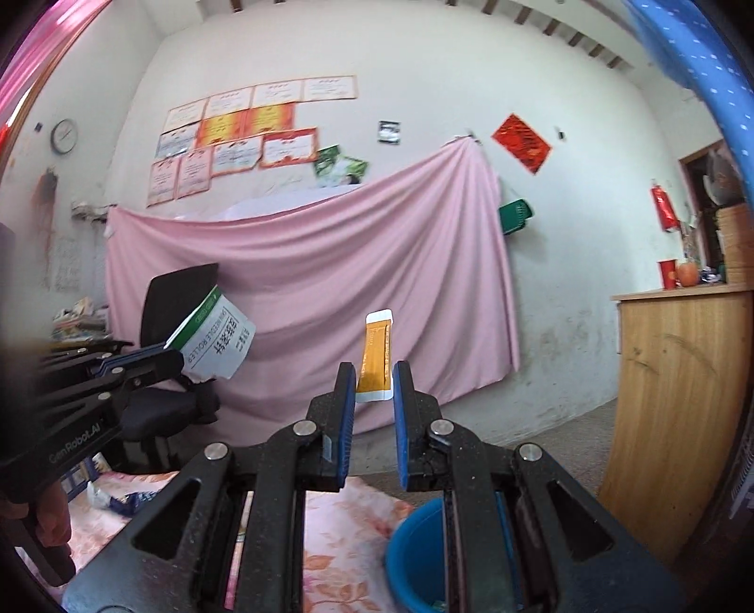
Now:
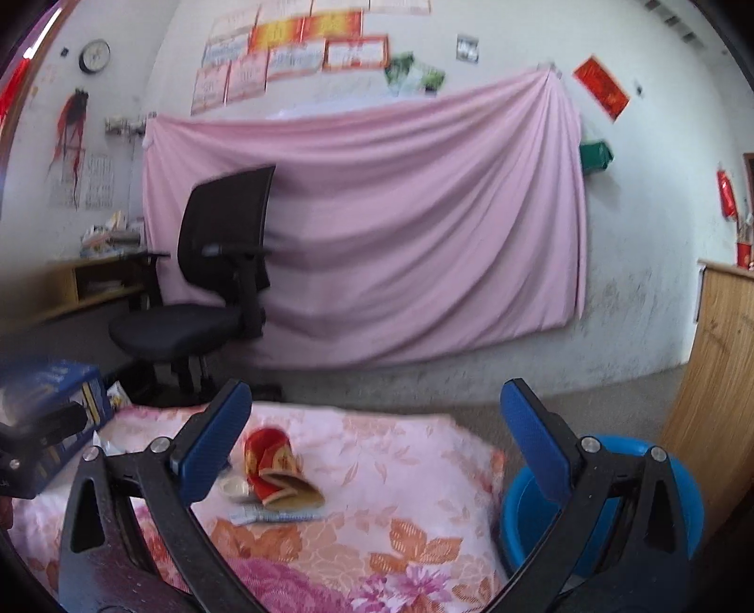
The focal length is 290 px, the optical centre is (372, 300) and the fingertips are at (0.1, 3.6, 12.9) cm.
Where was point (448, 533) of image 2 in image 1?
[324, 553]
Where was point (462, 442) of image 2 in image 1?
[359, 494]
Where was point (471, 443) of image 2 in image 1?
[373, 496]
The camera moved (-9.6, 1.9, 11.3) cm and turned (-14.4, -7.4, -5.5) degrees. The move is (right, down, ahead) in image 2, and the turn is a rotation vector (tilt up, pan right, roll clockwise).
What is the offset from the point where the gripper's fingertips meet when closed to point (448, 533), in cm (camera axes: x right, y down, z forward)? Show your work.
Same point in image 1: (324, 553)
Lens distortion: too large to triangulate
Depth ~ 16.0 cm
Right of the camera ~ 5.7 cm
Down from the camera ~ 17.5 cm
Offset = (right, down, depth) - fingertips = (5.7, 17.5, 16.0) - (0.1, 3.6, 12.9) = (5.6, 13.9, 3.1) cm
Between the fingers? no
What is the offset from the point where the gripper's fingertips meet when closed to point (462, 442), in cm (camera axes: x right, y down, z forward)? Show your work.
Same point in image 1: (359, 494)
Lens distortion: too large to triangulate
Depth ~ 29.7 cm
Right of the camera ~ 10.4 cm
Down from the camera ~ 16.5 cm
Offset = (right, down, depth) - fingertips = (10.4, 16.5, 29.7) - (0.1, 3.6, 12.9) = (10.3, 12.9, 16.8) cm
Between the fingers? no
